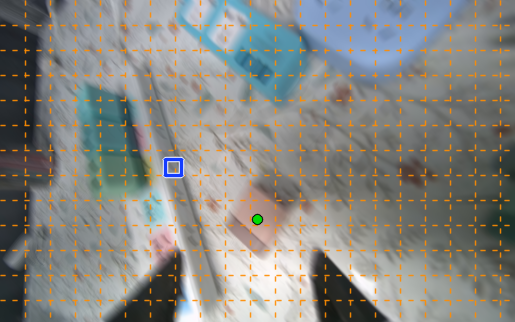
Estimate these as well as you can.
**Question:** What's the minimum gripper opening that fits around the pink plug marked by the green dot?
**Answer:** 4.2 cm

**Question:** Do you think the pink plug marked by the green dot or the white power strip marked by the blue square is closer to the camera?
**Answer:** The pink plug

